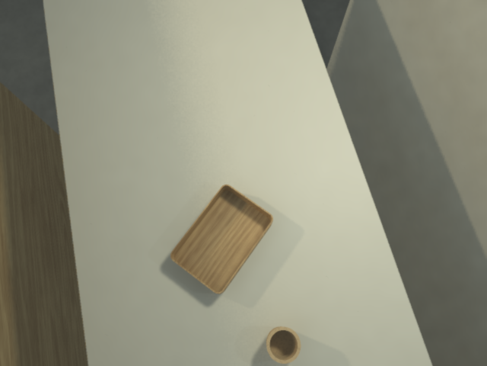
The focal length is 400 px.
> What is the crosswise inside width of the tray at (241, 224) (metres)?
0.101
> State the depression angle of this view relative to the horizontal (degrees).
73
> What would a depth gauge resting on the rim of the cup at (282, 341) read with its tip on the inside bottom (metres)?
0.040
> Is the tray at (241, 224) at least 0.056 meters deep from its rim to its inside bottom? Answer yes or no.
no
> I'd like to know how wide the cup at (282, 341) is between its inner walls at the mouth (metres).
0.042
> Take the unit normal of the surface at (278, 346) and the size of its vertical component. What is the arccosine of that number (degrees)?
0
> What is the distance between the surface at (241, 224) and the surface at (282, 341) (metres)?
0.200
